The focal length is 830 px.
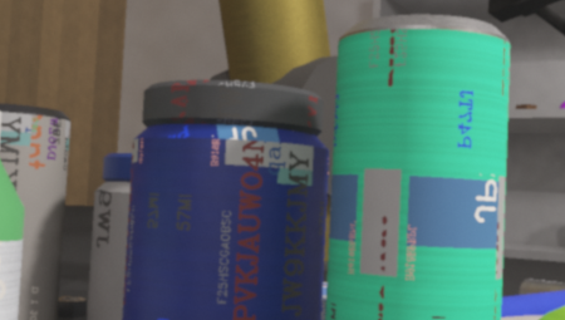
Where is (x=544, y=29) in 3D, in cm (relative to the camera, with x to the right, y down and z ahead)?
(55.1, -27.5, 176.1)

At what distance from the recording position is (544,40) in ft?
5.773

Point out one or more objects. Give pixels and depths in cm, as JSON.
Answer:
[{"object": "nut", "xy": [72, 308], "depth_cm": 51.0}, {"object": "jar", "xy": [225, 259], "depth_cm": 27.0}, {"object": "can", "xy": [416, 237], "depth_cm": 23.4}]

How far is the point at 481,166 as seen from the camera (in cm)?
23.9

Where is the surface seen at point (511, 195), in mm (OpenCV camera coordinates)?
(485, 74, 1772)

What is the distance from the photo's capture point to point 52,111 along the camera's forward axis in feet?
1.478

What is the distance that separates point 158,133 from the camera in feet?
0.928

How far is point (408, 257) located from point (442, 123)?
0.039 metres

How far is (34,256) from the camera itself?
17.26 inches

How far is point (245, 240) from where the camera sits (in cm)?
27.2

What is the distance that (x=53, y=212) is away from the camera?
449mm

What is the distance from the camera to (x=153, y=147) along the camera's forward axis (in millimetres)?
282
